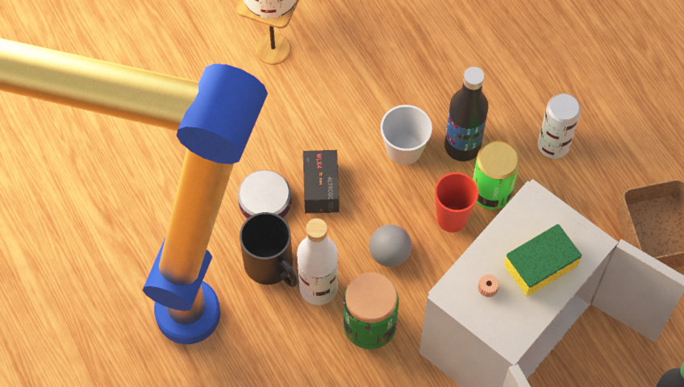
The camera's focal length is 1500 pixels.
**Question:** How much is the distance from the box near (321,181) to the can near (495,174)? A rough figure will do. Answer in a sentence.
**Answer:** The actual distance between the box near (321,181) and the can near (495,174) is close to 28 centimetres.

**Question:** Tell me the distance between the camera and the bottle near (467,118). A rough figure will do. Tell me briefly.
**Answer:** The depth at the bottle near (467,118) is 232 centimetres.

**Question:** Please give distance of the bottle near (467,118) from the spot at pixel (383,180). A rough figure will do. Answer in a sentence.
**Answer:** The direct distance between the bottle near (467,118) and the spot at pixel (383,180) works out to 20 centimetres.

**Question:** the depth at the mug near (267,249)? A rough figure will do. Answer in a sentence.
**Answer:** From the look of it, the mug near (267,249) is 238 centimetres from the camera.

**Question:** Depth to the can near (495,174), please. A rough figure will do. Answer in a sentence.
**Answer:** The range from the camera to the can near (495,174) is 231 centimetres.

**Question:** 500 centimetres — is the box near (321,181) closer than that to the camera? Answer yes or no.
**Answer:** Yes.

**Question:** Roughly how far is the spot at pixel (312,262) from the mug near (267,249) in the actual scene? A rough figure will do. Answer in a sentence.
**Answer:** The Euclidean distance from the spot at pixel (312,262) to the mug near (267,249) measures 19 centimetres.

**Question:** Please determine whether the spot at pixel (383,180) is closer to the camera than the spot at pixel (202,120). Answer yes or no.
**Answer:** No.

